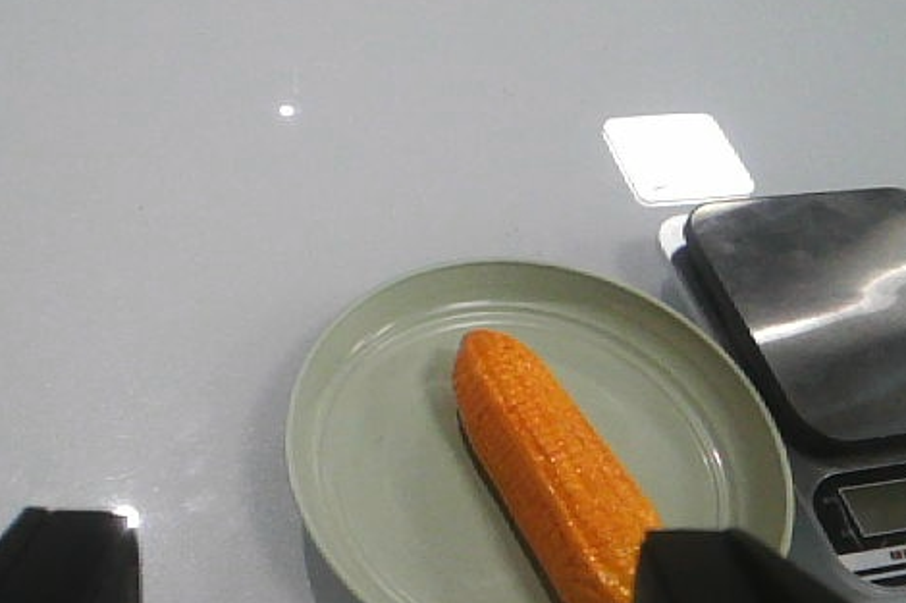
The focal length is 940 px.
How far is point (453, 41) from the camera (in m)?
0.607
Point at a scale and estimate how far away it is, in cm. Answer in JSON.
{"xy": [851, 299], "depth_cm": 42.6}
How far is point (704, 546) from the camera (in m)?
0.103
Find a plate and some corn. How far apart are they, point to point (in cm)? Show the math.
Plate: at (405, 521), depth ~ 36.9 cm
Corn: at (573, 499), depth ~ 33.6 cm
Gap across the image ~ 6.1 cm
Depth gap = 36.9 - 33.6 = 3.3 cm
Straight-line distance = sqrt(gap across the image**2 + depth gap**2) = sqrt(6.1**2 + 3.3**2) = 6.9 cm
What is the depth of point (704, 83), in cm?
59.9
